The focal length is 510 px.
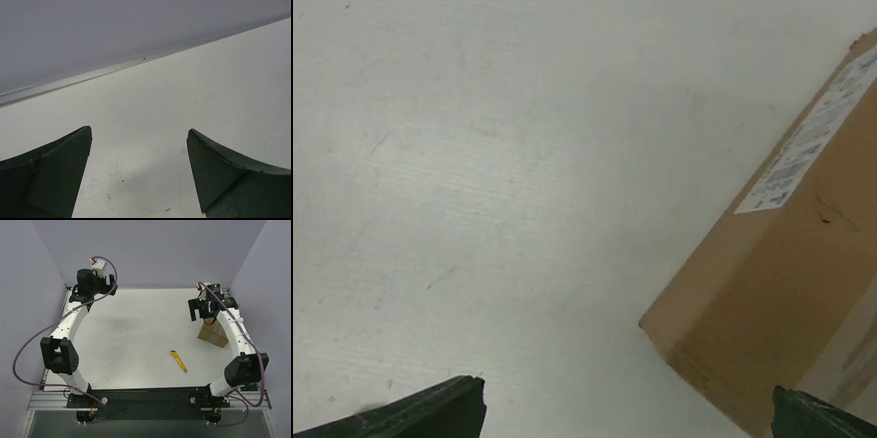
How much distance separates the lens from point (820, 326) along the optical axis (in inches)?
8.79

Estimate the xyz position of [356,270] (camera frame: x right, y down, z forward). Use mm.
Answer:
(-150, 34, 345)

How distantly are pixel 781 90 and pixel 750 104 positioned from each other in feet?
0.078

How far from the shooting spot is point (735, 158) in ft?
1.104

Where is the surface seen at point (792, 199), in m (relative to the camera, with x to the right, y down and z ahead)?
(0.095, -0.009, 0.224)

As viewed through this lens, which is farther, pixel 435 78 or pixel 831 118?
pixel 435 78

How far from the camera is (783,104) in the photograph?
33.4 cm

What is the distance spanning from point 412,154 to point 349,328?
12.2 cm

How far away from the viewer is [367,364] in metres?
0.348

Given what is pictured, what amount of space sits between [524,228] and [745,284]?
16.4 centimetres

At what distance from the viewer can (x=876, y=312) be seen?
22.3 centimetres

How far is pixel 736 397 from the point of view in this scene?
0.227 m

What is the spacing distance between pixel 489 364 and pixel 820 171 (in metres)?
0.242

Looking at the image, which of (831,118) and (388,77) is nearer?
(831,118)

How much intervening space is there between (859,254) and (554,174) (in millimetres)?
193

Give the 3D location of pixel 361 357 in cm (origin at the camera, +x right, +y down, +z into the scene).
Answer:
(-14.7, 9.2, 34.8)

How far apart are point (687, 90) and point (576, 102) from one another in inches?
2.95

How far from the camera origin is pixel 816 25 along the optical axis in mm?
330

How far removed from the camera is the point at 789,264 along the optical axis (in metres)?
0.224

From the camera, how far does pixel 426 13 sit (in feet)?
1.100
